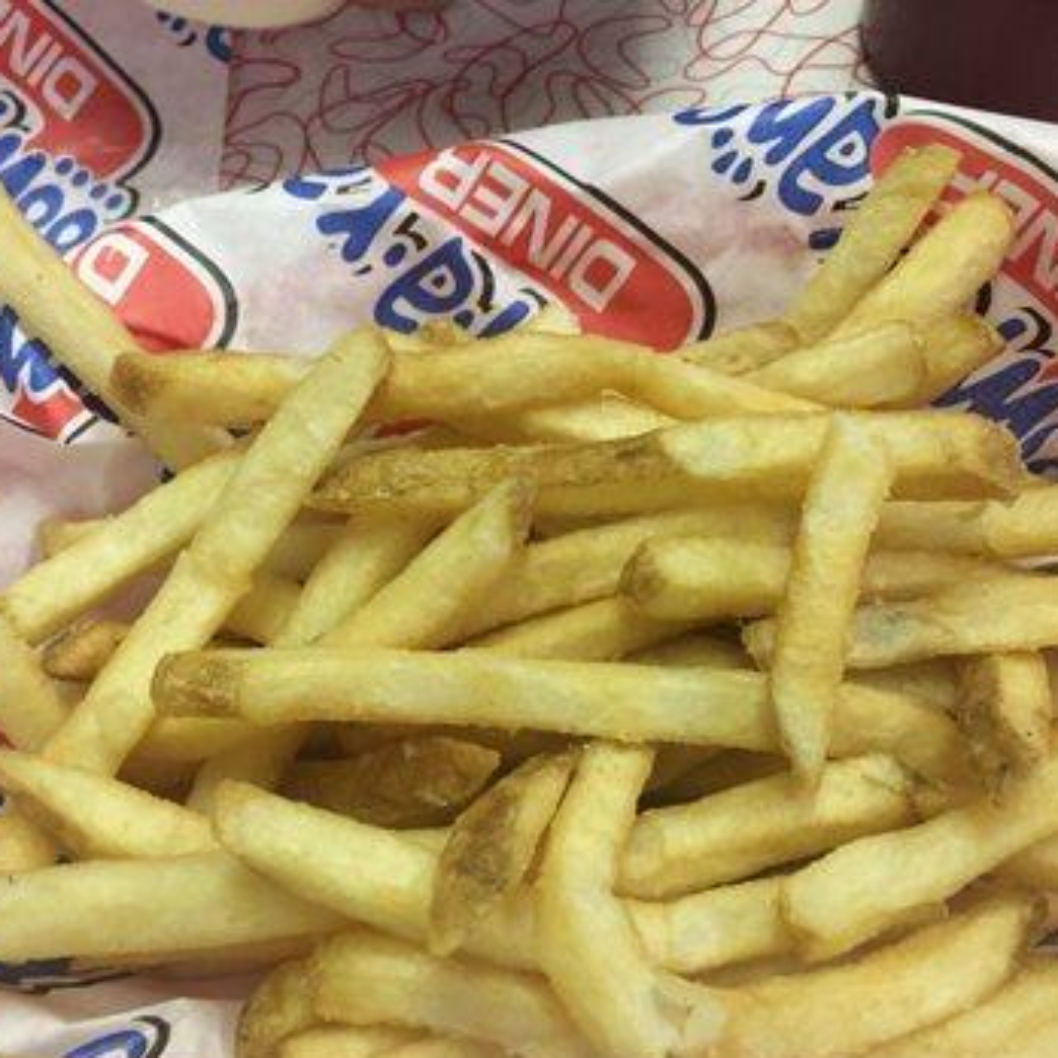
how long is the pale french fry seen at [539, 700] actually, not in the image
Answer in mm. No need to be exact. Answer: 93 mm
